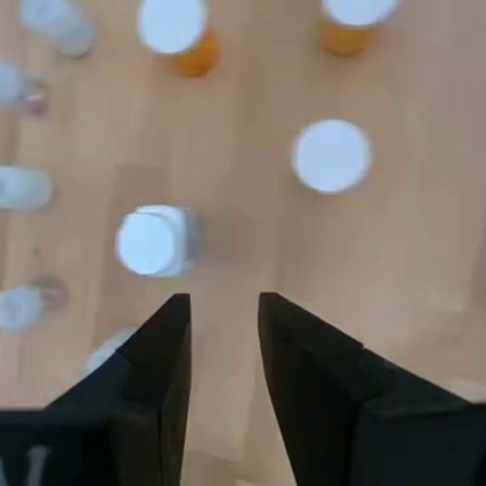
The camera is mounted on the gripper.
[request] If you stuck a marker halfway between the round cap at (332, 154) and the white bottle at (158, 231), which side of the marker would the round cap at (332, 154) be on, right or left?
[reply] right
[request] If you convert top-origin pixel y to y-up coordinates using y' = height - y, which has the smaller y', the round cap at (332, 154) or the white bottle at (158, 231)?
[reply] the white bottle
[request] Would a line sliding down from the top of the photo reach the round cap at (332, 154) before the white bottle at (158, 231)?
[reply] yes
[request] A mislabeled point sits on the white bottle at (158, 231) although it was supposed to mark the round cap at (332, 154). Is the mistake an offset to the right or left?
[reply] left
